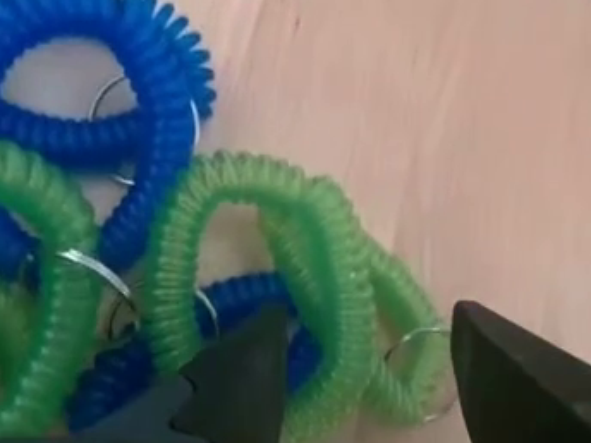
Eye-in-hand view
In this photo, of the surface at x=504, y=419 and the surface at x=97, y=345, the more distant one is the surface at x=97, y=345.
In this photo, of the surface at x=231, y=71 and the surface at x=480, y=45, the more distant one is the surface at x=480, y=45.
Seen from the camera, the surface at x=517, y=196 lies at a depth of 15.2 cm.
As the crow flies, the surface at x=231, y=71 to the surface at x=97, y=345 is 7.0 cm.
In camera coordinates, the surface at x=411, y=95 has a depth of 14.7 cm.
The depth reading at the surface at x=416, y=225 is 14.1 cm.
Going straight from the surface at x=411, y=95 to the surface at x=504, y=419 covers 9.2 cm.
